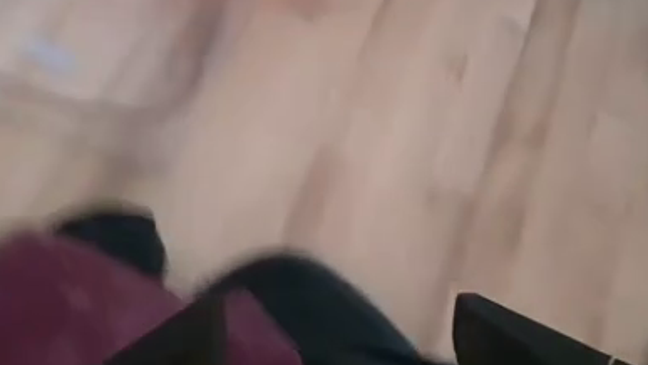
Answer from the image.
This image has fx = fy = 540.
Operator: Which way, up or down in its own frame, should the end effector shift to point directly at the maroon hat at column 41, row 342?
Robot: down
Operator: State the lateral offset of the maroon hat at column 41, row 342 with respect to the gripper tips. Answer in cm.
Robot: left: 11.8
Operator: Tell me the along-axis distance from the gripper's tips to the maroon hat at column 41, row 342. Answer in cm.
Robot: 10.2
